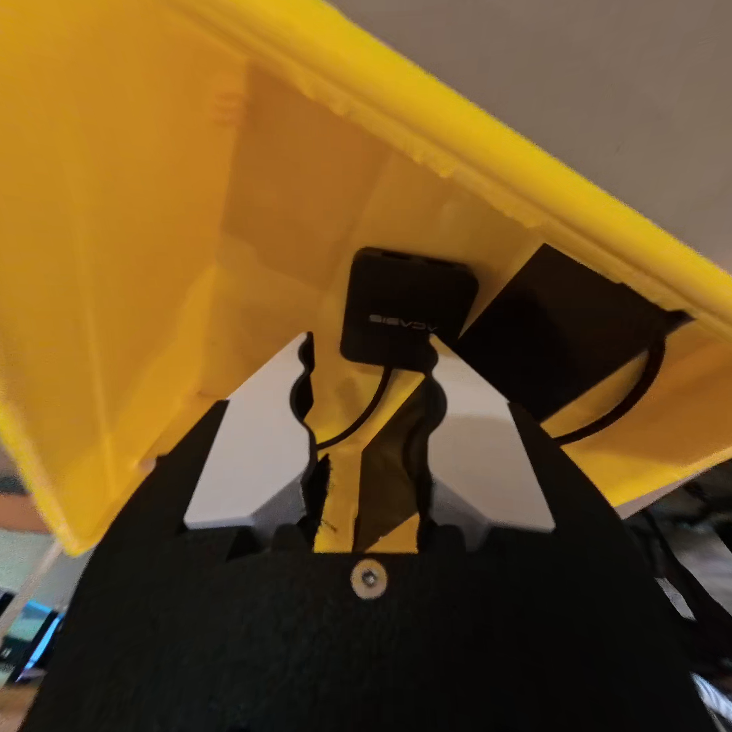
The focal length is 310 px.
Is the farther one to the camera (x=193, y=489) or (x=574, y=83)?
(x=574, y=83)

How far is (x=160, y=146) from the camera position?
0.09 m

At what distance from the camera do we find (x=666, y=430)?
0.593 feet

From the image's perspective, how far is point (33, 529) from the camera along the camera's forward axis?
286 mm

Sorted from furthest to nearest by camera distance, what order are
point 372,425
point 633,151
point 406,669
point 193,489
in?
point 372,425 → point 633,151 → point 193,489 → point 406,669

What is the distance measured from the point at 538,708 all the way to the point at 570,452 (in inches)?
9.00

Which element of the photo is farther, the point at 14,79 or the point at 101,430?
the point at 101,430

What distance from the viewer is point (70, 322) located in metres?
0.08

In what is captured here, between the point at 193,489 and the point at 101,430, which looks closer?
the point at 193,489

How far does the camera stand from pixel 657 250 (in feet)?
0.19

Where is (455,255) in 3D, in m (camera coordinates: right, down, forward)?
(0.042, -0.053, 0.146)

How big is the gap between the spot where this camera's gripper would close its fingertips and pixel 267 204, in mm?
73

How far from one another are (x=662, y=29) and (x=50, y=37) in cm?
16.5

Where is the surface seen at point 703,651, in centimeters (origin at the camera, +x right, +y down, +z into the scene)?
(161.6, 136.6, 147.0)

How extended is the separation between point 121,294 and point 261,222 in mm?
69

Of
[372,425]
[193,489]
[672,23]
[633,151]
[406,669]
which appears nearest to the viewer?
[406,669]

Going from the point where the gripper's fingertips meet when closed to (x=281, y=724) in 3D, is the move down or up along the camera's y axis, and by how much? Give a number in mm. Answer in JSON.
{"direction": "down", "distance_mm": 58}

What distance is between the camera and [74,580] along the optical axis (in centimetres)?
39.7

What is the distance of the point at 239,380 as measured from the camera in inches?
8.21

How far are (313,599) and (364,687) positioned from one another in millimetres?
12

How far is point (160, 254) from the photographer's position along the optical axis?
0.356 ft

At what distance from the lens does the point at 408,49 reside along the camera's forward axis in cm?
10.5

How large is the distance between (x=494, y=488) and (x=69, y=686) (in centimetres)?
7.6

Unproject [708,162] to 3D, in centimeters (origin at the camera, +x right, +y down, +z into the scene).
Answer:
(13.5, -8.0, 12.1)

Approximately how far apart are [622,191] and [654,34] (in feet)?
0.15

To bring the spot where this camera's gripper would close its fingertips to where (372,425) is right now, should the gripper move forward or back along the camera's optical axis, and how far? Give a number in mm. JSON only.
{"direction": "forward", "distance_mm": 76}

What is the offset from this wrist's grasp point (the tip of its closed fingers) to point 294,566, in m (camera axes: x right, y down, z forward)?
(-0.012, 0.049, -0.101)
